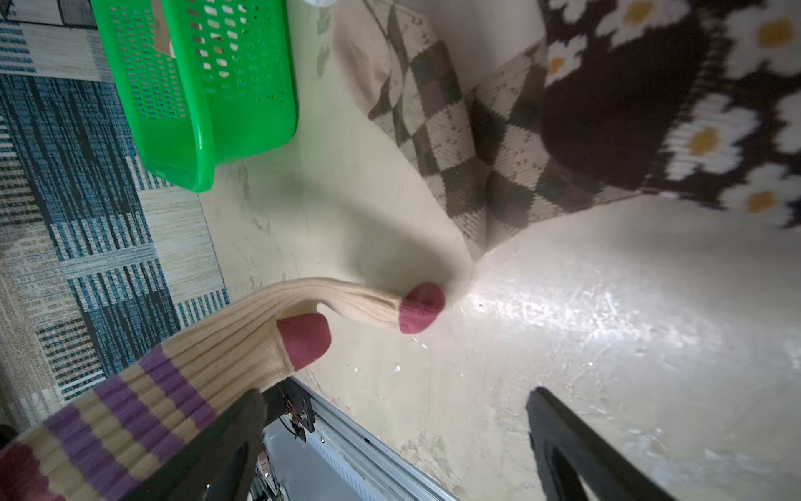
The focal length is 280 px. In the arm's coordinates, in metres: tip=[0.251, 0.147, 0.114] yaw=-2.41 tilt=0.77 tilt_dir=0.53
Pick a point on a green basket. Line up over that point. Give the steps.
Green basket: pixel (207, 103)
Where the gripper would land: (520, 297)
Gap right in the image ~ -0.185 m
Gap up in the image ~ 0.103 m
Image right, in the arm's axes = (cos(yaw), sin(yaw)) = (cos(-2.41), sin(-2.41)) = (-0.744, -0.668)
Image up, in the arm's axes = (-sin(yaw), cos(yaw)) = (0.668, -0.744)
Move = gap right * image right + gap up * image up = -0.185 * (-0.744, -0.668) + 0.103 * (0.668, -0.744) = (0.206, 0.047) m
Goal = tip + move = (0.251, 0.147) + (0.206, 0.047) = (0.457, 0.194) m
Length of the move = sqrt(0.206**2 + 0.047**2) = 0.211 m
Lined up to begin with (within 0.02 m)? 0.211 >= 0.02, so no
